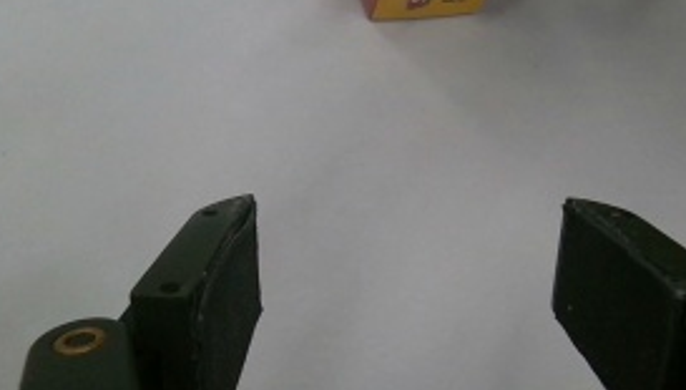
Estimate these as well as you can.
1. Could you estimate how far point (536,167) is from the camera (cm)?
21.3 cm.
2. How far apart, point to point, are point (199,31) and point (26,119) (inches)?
Roughly 2.7 in in a straight line.
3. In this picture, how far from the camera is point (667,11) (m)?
The depth is 0.272 m.
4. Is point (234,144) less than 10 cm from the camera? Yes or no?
no
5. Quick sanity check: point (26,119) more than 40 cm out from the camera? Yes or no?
no
